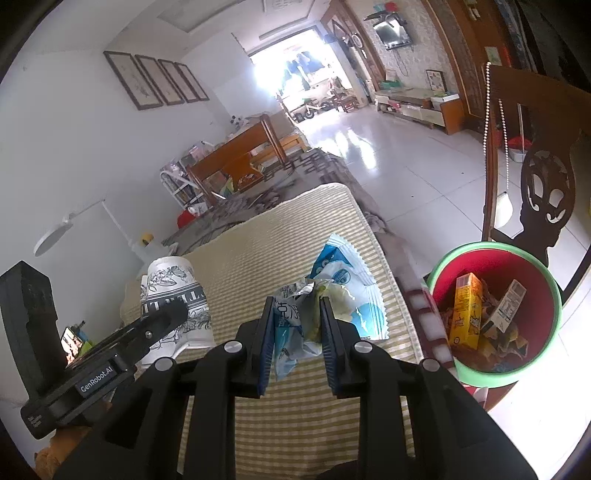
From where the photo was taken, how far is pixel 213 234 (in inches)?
27.42

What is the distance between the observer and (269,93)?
3.12 m

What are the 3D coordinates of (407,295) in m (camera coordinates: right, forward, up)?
(0.134, 0.245, -0.057)

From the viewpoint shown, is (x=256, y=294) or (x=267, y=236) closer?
(x=256, y=294)

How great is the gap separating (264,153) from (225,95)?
186.2 cm

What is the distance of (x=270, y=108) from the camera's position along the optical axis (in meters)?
3.27

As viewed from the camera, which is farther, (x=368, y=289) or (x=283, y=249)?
(x=283, y=249)

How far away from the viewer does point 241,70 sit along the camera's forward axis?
107.22 inches

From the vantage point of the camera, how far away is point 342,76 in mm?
3872

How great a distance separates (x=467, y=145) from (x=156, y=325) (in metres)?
2.50

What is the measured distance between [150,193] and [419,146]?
2.42 m

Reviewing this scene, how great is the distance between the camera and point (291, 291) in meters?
0.13

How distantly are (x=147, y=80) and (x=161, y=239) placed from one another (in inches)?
61.67

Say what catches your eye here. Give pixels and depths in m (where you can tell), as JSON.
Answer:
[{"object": "wrapper", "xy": [343, 291], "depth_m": 0.131}, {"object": "bin", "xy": [554, 291]}]

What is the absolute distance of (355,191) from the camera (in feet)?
1.53

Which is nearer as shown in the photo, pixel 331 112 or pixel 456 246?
pixel 456 246

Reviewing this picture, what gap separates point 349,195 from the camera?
45.4 centimetres

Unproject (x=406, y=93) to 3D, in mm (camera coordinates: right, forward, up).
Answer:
(1510, 2311, 2124)
